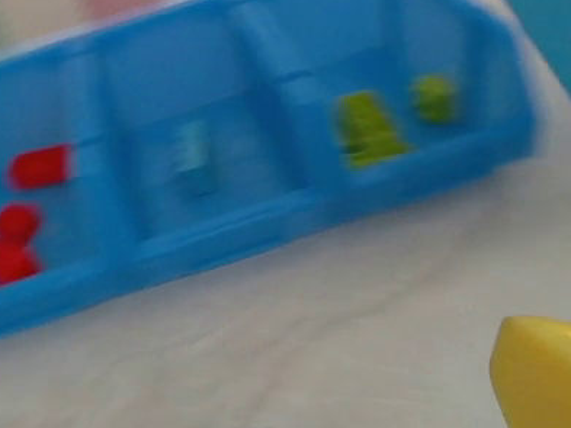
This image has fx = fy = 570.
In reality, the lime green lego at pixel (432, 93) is 3 cm wide.
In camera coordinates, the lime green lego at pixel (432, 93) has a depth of 47 cm.
